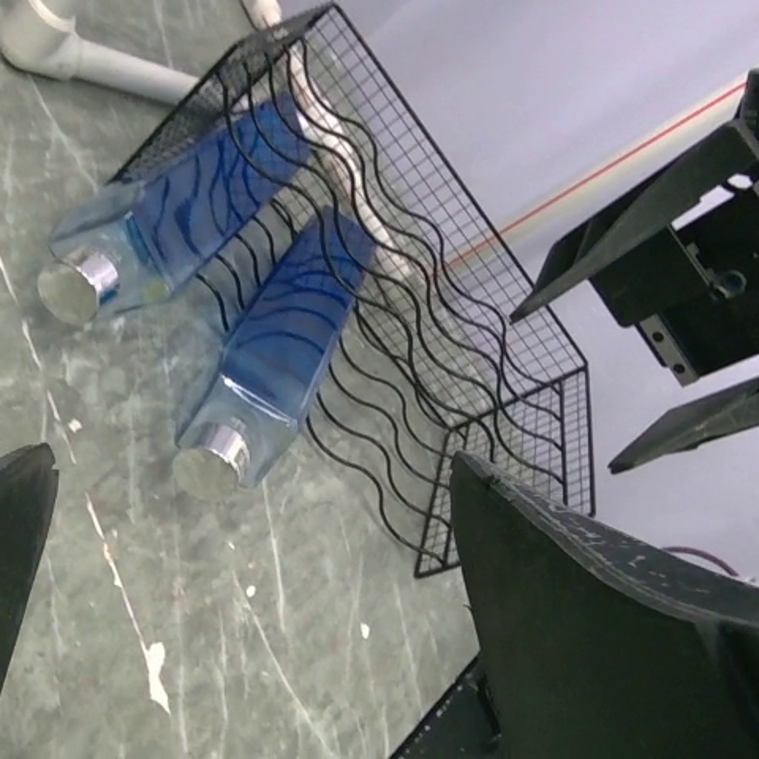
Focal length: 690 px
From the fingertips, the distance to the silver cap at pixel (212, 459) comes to 18 cm.
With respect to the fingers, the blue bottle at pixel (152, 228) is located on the left.
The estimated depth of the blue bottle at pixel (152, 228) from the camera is 36 cm.
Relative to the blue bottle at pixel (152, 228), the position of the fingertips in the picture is lower.
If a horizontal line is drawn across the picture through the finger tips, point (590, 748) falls below it.
